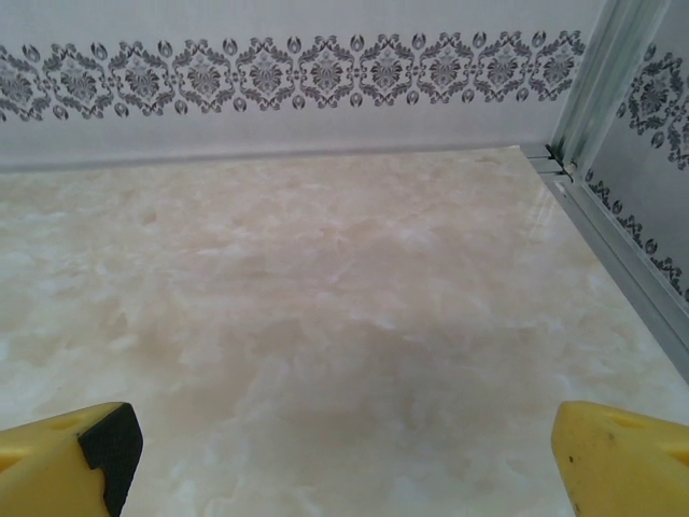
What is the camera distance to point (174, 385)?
261mm

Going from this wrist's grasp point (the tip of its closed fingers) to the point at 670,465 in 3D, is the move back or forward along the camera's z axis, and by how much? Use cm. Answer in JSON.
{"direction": "back", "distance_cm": 3.0}

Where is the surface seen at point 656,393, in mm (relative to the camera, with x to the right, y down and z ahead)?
(191, 80, 257)

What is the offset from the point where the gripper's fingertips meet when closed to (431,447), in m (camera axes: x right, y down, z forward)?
(0.047, 0.067, 0.141)

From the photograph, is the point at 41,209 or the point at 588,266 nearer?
the point at 588,266

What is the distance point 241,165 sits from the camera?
429 millimetres

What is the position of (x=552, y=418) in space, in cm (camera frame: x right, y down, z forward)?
(12.2, 9.1, 24.6)

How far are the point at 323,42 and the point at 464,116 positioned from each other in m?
0.172

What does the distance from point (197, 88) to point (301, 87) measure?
0.339 feet

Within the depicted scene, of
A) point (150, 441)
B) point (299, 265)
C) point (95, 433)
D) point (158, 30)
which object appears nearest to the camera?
point (95, 433)

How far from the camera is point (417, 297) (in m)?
0.310

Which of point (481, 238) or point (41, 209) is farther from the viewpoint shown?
point (41, 209)

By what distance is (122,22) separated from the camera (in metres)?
0.371

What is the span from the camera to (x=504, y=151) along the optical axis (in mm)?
450

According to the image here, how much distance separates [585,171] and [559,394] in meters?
0.324

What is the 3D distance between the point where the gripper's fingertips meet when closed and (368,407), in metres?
0.166

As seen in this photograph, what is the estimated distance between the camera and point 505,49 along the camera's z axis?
417 millimetres

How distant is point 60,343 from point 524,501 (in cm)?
29.9

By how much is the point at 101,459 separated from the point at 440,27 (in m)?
0.434

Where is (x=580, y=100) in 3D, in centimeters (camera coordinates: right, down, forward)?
(25.3, -17.4, 45.0)

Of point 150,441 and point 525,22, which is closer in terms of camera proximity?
point 150,441

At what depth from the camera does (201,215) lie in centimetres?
37.3

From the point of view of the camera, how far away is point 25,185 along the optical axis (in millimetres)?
404

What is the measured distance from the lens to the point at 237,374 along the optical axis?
0.266m

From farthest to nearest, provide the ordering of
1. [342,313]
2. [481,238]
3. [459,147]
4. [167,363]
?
[459,147], [481,238], [342,313], [167,363]

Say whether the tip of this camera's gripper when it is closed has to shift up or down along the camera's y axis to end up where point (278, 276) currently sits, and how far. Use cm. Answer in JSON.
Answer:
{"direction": "up", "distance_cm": 2.5}

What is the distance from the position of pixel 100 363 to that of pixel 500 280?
28.5cm
